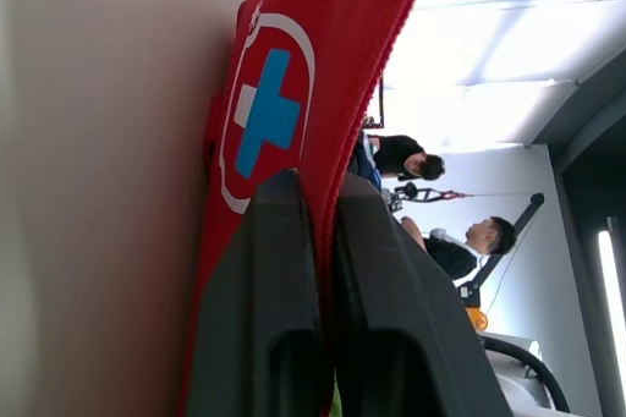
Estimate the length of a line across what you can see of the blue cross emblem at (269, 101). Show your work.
Physical span ≈ 3.5 cm
Edges: (252, 172), (282, 51)
Apparent span = √((282 - 252)² + (172 - 51)²) = 125 px
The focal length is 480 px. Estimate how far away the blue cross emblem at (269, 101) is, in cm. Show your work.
Distance from the camera = focal length · physical span / apparent span = 480 · 3.5 / 125 = 13.4 cm
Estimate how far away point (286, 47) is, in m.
0.125
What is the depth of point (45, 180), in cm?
9.6
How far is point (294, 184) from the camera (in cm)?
7.9
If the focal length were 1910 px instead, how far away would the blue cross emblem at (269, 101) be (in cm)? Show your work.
Distance from the camera = focal length · physical span / apparent span = 1910 · 3.5 / 125 = 53.5 cm
